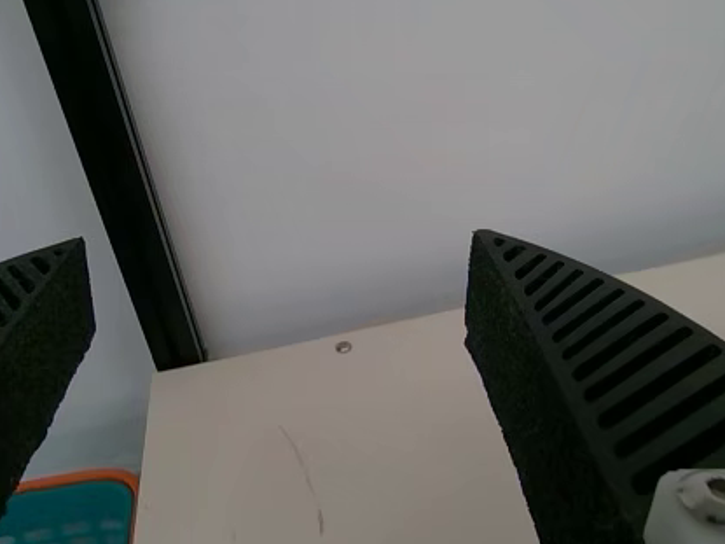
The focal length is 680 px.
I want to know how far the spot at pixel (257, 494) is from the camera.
Roughly 476 millimeters.
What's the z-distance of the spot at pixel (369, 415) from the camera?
Roughly 523 millimeters.
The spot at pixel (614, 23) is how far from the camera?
Roughly 547 millimeters.
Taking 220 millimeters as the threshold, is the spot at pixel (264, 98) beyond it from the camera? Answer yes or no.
Yes.
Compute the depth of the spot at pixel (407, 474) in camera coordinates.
Roughly 477 millimeters.
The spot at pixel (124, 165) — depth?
Roughly 490 millimeters.
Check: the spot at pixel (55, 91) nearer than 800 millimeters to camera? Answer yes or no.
Yes.
